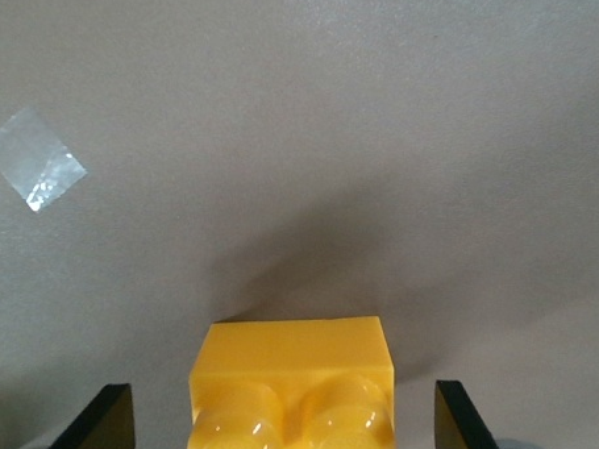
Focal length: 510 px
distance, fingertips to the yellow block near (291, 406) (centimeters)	1.0
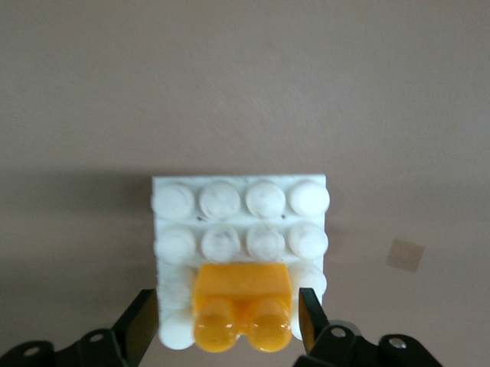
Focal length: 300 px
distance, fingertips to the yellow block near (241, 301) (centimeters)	1.7
